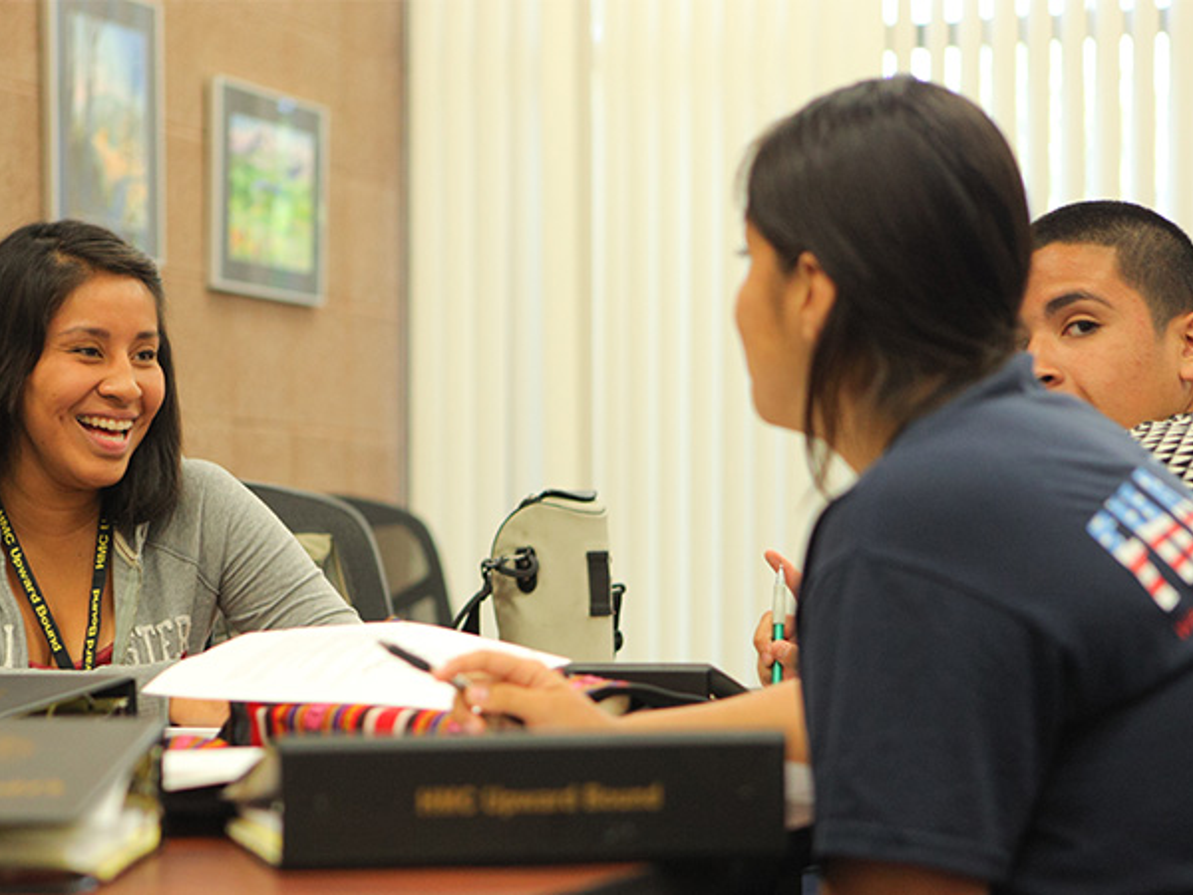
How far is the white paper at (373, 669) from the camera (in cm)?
123.4
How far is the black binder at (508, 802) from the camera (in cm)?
86.5
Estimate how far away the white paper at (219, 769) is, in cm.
107.7
